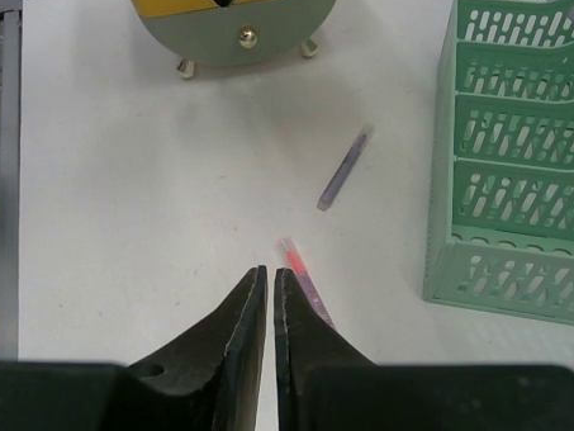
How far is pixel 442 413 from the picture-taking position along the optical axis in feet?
0.11

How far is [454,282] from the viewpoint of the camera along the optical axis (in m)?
0.38

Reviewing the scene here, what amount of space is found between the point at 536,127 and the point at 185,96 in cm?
37.7

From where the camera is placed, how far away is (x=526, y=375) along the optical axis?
3.4 centimetres

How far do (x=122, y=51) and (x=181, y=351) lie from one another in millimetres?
644

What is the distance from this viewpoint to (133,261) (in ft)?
1.48

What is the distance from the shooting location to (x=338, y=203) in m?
0.48

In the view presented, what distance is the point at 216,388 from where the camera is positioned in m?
0.07

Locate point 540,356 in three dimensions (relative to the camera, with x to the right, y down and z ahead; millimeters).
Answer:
(197, 110, 379)

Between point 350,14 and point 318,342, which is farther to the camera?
point 350,14

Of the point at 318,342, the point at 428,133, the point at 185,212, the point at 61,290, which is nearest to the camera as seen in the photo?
the point at 318,342

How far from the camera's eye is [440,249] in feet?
1.17

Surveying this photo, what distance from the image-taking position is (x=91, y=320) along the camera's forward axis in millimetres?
418

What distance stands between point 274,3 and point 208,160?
0.18 meters

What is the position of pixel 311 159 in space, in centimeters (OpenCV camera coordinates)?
(2.5, -5.8, 51.8)

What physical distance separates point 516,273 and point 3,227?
473 millimetres

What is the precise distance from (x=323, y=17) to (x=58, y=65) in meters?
0.35

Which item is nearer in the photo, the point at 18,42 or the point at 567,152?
the point at 567,152

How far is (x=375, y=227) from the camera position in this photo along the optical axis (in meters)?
0.46

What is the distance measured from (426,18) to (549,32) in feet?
0.55

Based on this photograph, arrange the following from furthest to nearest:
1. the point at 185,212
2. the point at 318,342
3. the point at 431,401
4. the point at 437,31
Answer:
the point at 437,31 > the point at 185,212 > the point at 318,342 > the point at 431,401

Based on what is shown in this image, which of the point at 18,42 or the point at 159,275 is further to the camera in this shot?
the point at 18,42

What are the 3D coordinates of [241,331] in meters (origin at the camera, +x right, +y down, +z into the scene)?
(-0.009, 0.023, 0.097)
